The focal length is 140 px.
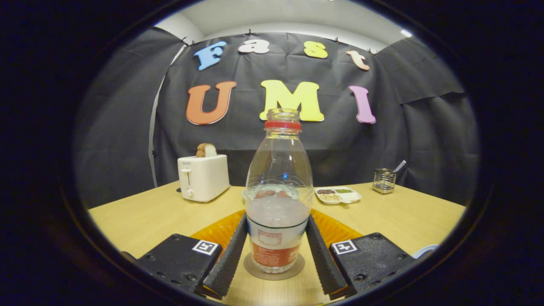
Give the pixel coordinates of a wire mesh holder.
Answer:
(383, 180)

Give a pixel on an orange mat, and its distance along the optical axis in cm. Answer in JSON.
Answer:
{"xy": [216, 232], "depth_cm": 9.2}

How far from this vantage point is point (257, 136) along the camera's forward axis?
2.140 ft

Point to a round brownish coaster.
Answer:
(255, 270)

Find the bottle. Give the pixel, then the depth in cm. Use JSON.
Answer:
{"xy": [278, 204], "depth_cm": 10.1}

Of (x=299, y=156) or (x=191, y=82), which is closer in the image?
(x=299, y=156)

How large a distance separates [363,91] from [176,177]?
1309mm

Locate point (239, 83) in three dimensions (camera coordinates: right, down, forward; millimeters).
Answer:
(-212, -491, 661)

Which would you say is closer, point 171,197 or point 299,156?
point 299,156

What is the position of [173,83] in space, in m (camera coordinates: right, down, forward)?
(-0.717, -0.600, 0.615)

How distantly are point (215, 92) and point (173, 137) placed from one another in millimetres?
386

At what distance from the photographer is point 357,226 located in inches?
8.94

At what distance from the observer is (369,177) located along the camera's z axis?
26.88 inches

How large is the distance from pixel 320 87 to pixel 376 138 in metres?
0.488

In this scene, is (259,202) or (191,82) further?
(191,82)

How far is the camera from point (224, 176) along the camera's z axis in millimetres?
512

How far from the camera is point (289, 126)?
0.107 metres

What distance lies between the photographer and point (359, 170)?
680mm

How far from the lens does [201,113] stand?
64.4 centimetres

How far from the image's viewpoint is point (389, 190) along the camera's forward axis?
0.403 meters

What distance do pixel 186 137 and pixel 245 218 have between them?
71.9 centimetres

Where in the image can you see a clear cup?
(250,193)
